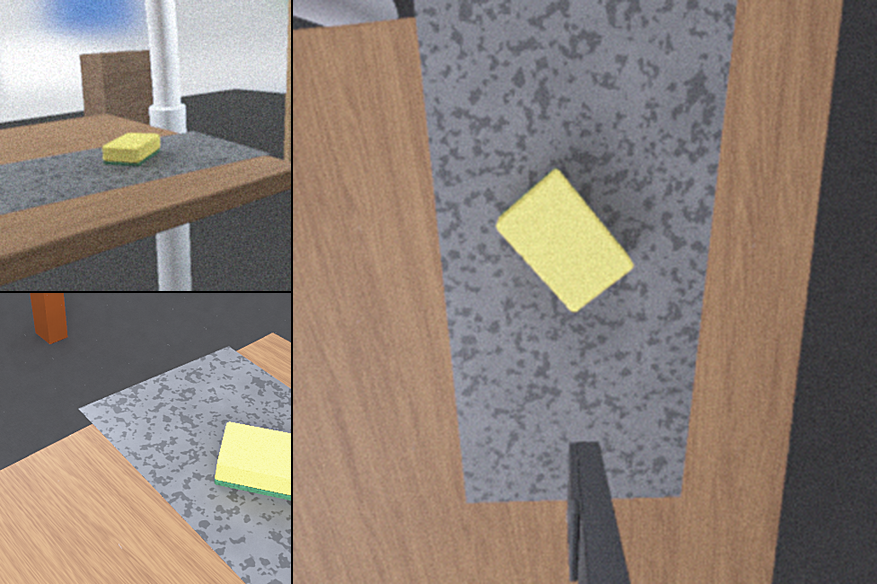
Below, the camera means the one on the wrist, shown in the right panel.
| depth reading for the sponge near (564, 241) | 367 millimeters |
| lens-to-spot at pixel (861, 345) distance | 1260 millimeters |
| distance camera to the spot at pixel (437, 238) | 386 millimeters |
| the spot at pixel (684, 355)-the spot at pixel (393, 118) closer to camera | the spot at pixel (393, 118) |
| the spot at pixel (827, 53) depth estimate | 367 millimeters |
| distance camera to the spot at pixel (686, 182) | 390 millimeters |
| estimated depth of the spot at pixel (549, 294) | 414 millimeters |
